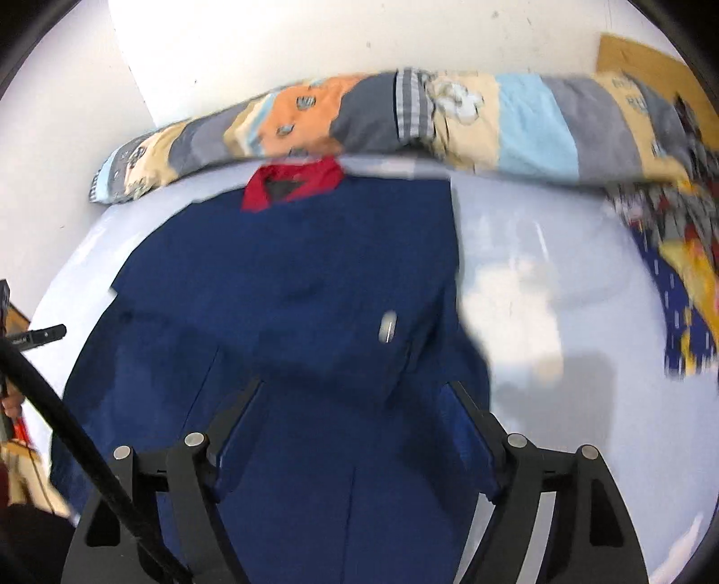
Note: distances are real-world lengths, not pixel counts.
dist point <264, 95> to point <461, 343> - 67 centimetres
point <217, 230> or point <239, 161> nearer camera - point <217, 230>
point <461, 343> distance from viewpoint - 21 centimetres
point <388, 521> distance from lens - 14 centimetres
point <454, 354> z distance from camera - 21 centimetres
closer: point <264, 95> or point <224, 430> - point <224, 430>
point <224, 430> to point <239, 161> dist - 66 centimetres
